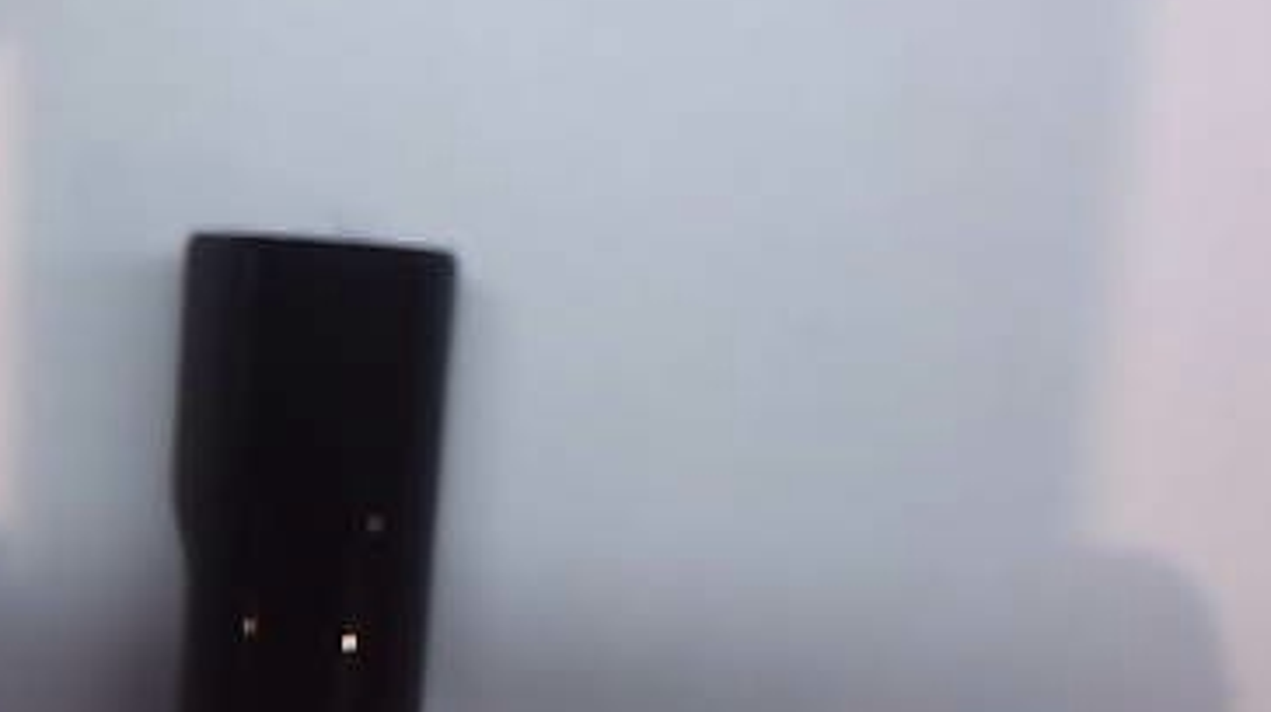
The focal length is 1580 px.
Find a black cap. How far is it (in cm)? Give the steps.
Position in the image: (309, 413)
Edges: (175, 495), (436, 513)
Span in pixels = √((436 - 175)² + (513 - 495)²) = 262 px
Physical span ≈ 1.5 cm
Distance from the camera = focal length × physical span / span in pixels = 1580 × 1.5 / 262 = 9.0 cm
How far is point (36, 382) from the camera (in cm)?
10.2
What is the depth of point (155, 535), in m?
0.102
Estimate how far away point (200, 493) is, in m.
0.090
